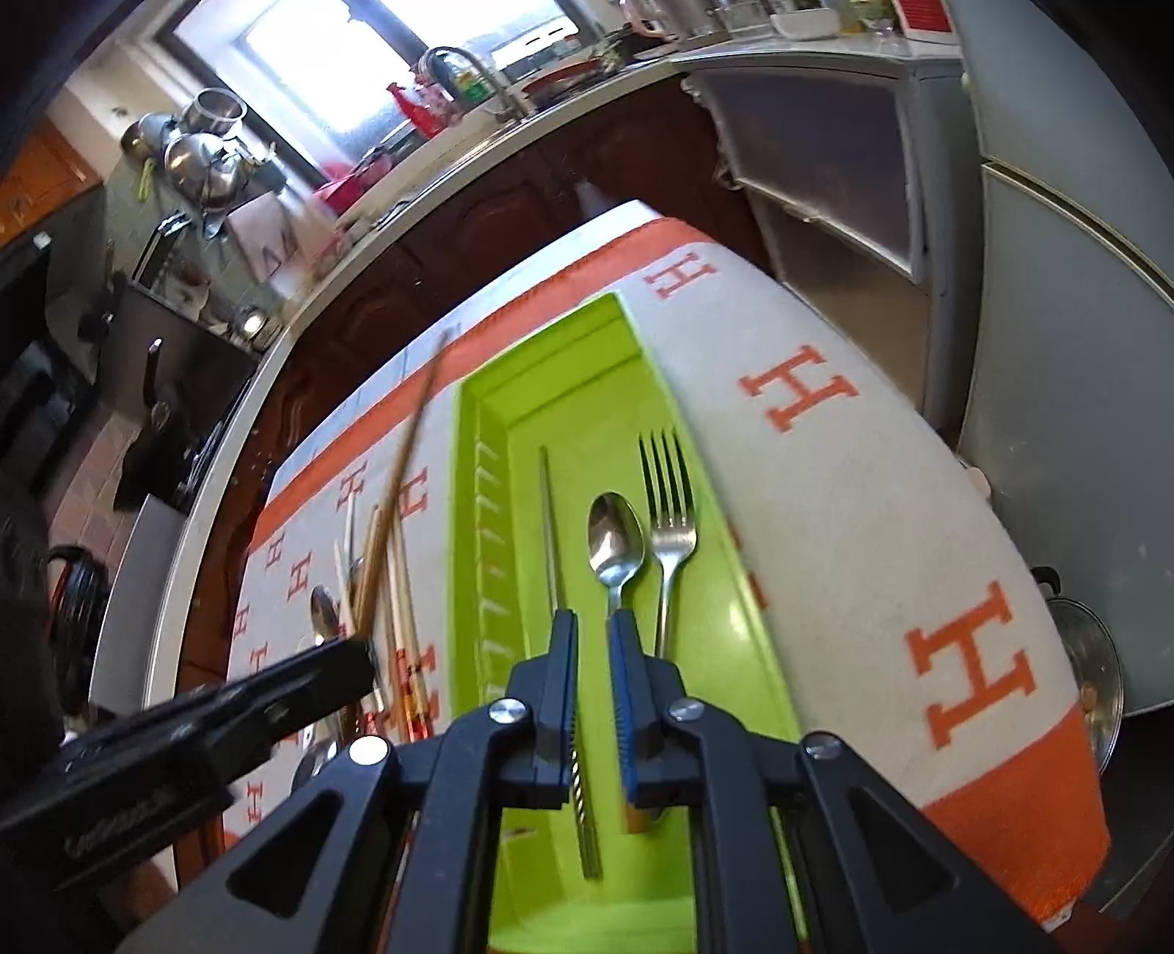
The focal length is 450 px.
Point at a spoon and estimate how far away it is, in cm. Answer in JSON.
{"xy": [615, 547], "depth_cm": 19.4}
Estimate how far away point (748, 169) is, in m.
0.696
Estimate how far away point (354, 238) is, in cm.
106.8
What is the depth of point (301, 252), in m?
1.018
